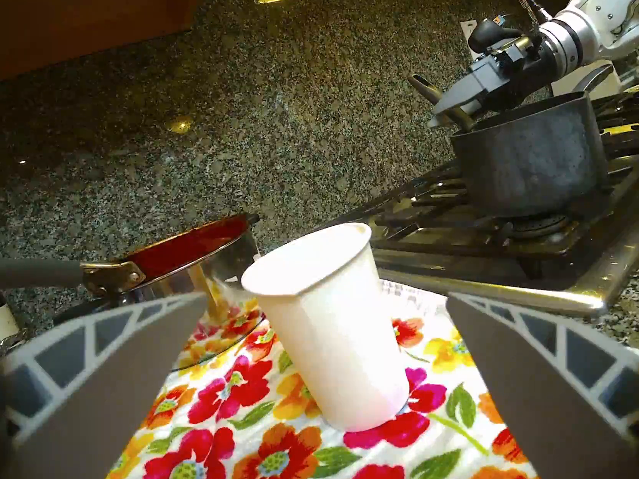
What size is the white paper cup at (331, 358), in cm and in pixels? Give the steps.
Actual span ≈ 12.6 cm
Edges: (301, 237), (349, 430)
Span in the image = √((349 − 301)² + (430 − 237)²) = 199 px
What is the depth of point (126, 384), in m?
0.08
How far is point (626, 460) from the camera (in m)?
0.05
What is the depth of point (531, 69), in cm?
42.3
